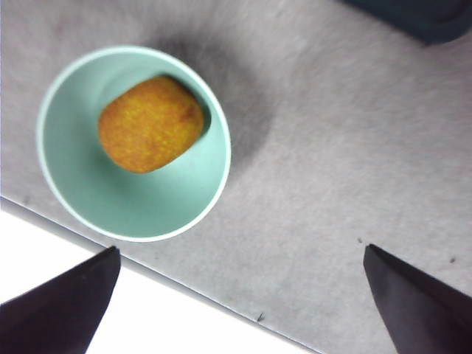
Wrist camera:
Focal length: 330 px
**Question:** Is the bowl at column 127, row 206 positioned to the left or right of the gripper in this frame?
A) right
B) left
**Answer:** B

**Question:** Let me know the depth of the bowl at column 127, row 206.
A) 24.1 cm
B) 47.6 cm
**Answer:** A

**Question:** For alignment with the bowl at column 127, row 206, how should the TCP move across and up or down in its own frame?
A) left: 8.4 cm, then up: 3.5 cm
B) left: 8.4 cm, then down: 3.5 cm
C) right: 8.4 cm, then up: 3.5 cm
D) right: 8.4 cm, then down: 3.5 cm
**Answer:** B

